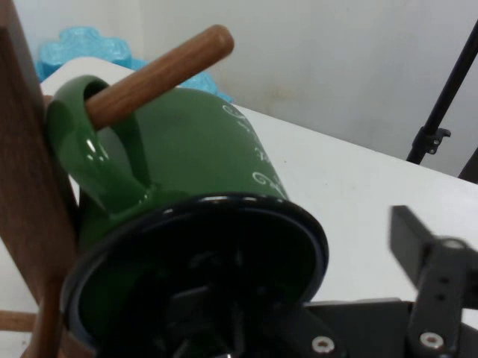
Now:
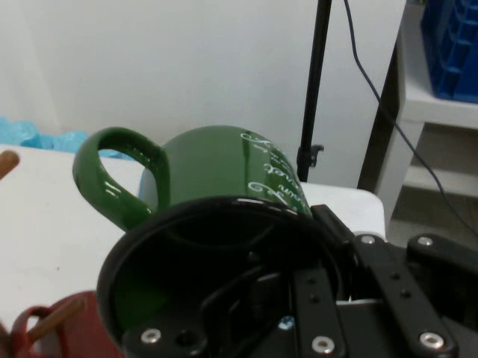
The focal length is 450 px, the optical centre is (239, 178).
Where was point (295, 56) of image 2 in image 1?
[430, 21]
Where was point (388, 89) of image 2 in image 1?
out of view
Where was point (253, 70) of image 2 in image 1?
[375, 29]
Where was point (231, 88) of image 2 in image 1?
[342, 45]
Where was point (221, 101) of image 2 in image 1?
[326, 58]
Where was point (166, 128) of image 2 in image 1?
[255, 78]
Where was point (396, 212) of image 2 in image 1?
out of view
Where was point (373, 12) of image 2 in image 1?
out of view
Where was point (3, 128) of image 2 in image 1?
[95, 41]
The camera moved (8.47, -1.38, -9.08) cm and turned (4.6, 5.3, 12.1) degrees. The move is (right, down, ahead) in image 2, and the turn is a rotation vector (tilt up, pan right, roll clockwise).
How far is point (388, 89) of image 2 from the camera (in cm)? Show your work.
In image 1: out of view, so can't triangulate
Depth ≈ 124.9 cm
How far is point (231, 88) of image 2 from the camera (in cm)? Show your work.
In image 1: (342, 45)
Lens distortion: small
Corrected for the turn = (342, 45) rotated by (-4.6, -5.3, -12.1) degrees = (272, 71)
Disparity in x = 272 − 231 = 41 px
Pixels from centre = 272 − 239 = 33 px
Depth = (focal length × move right − pixels from centre × move ahead) ÷ disparity = (450 × 8.47 − 33 × (-9.08)) ÷ 41 = (3811.5 − (-299.64)) ÷ 41 = 4111.14 ÷ 41 = 100.3 cm
